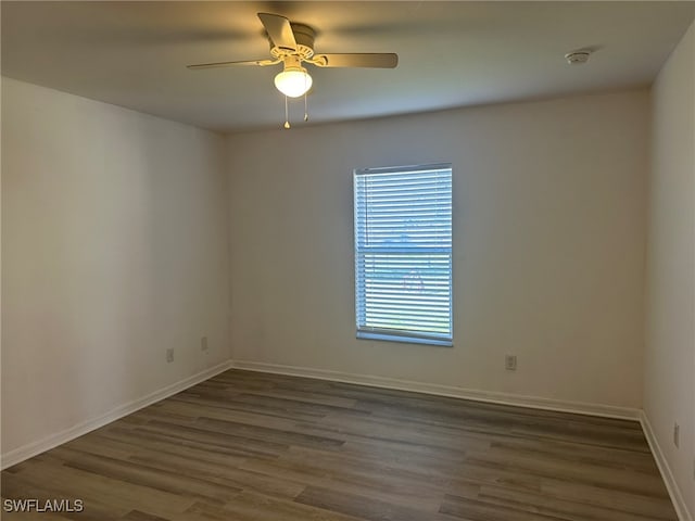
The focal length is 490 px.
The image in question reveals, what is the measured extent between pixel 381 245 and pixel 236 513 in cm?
252

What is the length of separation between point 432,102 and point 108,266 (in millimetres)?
2750

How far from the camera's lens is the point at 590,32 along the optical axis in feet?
7.79

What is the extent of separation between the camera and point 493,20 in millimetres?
2219

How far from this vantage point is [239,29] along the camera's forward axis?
2.31m

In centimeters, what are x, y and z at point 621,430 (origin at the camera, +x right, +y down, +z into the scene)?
(190, 118, 338)

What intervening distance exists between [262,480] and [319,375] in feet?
6.19

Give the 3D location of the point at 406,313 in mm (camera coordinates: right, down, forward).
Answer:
(523, 465, 4305)

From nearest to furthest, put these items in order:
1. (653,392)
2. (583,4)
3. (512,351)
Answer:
1. (583,4)
2. (653,392)
3. (512,351)

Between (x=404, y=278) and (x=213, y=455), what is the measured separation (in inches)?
82.9

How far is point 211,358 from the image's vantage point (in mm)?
4793

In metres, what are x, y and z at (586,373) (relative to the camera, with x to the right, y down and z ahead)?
(1.81, 0.86, 3.69)

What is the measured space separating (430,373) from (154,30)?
3245 mm

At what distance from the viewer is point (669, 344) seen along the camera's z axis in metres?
2.71

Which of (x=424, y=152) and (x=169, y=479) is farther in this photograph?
(x=424, y=152)

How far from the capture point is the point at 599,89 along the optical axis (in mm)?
3396

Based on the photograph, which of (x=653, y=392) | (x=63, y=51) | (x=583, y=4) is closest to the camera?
(x=583, y=4)

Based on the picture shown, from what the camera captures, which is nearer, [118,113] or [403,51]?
[403,51]

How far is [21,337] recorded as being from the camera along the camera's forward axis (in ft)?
10.0

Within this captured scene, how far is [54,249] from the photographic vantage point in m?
3.26

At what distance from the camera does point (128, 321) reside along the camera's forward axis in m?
3.85

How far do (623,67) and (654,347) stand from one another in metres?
1.76
